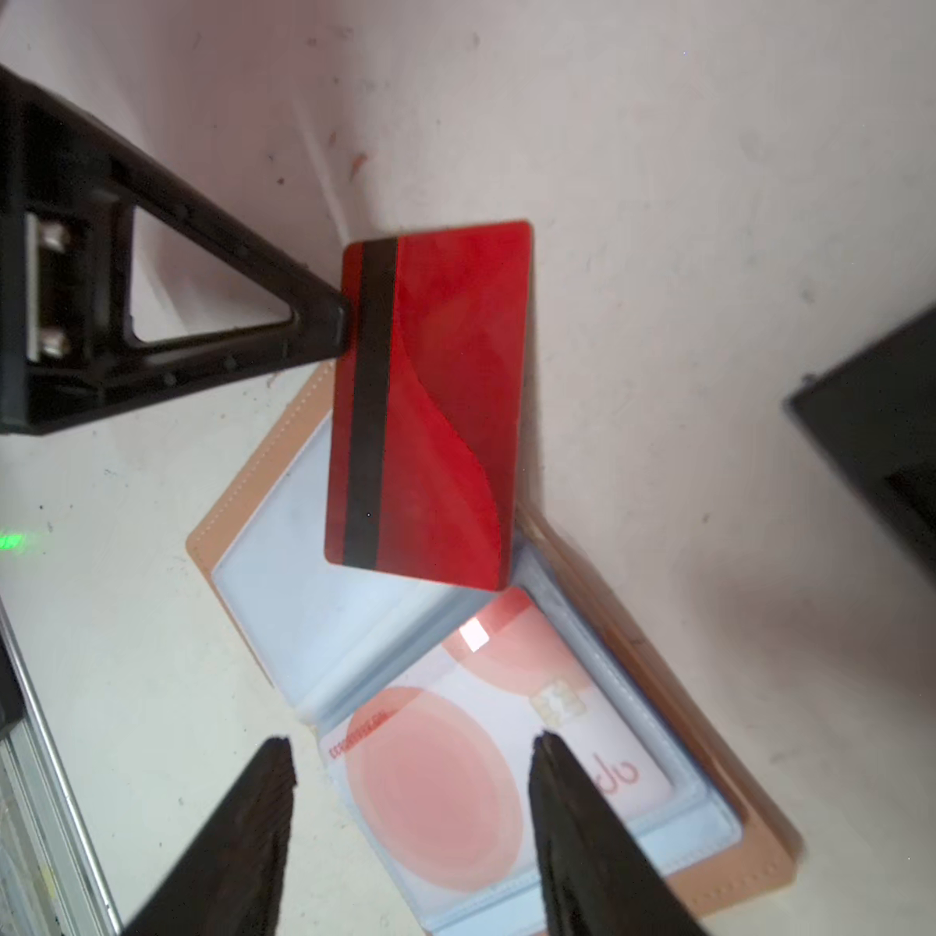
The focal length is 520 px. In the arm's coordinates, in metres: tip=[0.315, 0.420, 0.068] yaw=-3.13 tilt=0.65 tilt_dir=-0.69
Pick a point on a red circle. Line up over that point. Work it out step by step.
Red circle: pixel (446, 778)
Spot straight below the gripper: (491, 671)
Error right in the image ~ -0.012 m
Error up in the image ~ -0.031 m
Image right, in the arm's axes = (cos(yaw), sin(yaw)) = (cos(-3.13), sin(-3.13)) = (-1.000, -0.012)
Image up, in the arm's axes = (-sin(yaw), cos(yaw)) = (0.012, -1.000)
Move = error right * image right + error up * image up = -0.012 * (-1.000, -0.012) + (-0.031) * (0.012, -1.000) = (0.012, 0.031) m
Target = tip + move = (0.315, 0.420) + (0.012, 0.031) = (0.327, 0.451) m
Distance to move = sqrt(0.012**2 + 0.031**2) = 0.033 m
Lined up already (within 0.02 m)? 0.033 >= 0.02, so no
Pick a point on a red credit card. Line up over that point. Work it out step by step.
Red credit card: pixel (438, 388)
Spot straight below the gripper: (491, 671)
Error right in the image ~ -0.015 m
Error up in the image ~ 0.067 m
Image right, in the arm's axes = (cos(yaw), sin(yaw)) = (cos(-3.13), sin(-3.13)) = (-1.000, -0.012)
Image up, in the arm's axes = (-sin(yaw), cos(yaw)) = (0.012, -1.000)
Move = error right * image right + error up * image up = -0.015 * (-1.000, -0.012) + 0.067 * (0.012, -1.000) = (0.016, -0.067) m
Target = tip + move = (0.315, 0.420) + (0.016, -0.067) = (0.331, 0.353) m
Distance to move = sqrt(0.016**2 + (-0.067)**2) = 0.069 m
Lined up already (within 0.02 m)? 0.069 >= 0.02, so no
